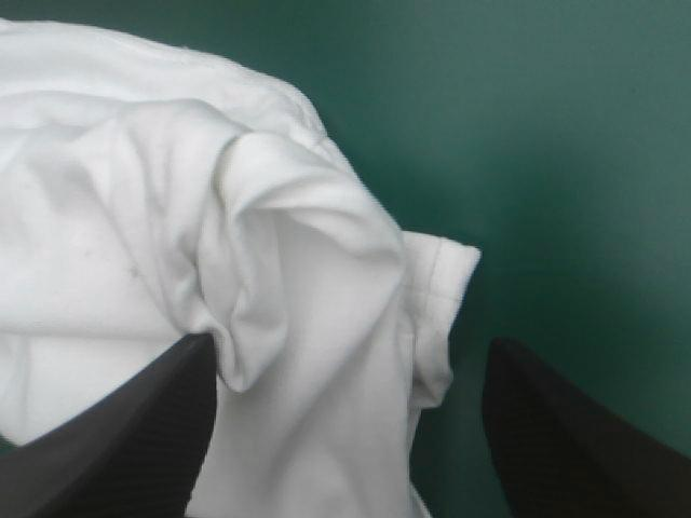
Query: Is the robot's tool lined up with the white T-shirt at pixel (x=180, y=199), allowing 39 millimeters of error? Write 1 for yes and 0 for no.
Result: 0
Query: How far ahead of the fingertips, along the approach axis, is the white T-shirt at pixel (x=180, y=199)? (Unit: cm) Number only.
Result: 1
